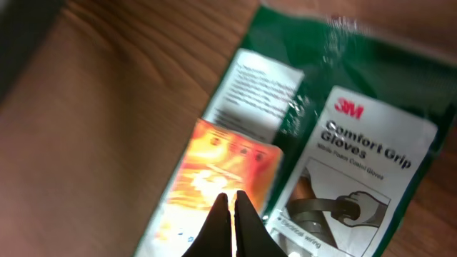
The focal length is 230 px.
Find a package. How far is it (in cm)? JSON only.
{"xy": [329, 92], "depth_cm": 14.2}
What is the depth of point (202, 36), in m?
0.183
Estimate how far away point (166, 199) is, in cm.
16.8
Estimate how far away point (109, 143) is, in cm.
19.2
